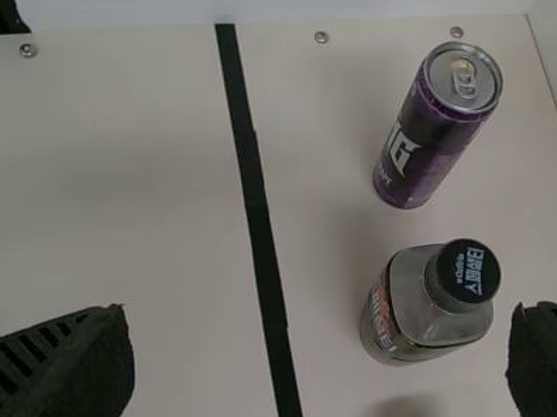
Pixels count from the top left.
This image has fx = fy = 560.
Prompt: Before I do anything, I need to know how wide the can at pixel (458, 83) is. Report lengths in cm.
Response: Approximately 5.3 centimeters.

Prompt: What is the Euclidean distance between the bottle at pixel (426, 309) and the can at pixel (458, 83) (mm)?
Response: Close to 150 millimeters.

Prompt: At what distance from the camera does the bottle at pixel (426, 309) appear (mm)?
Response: It's 326 millimeters away.

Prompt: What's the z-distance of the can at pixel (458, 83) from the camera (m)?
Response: Around 0.358 meters.

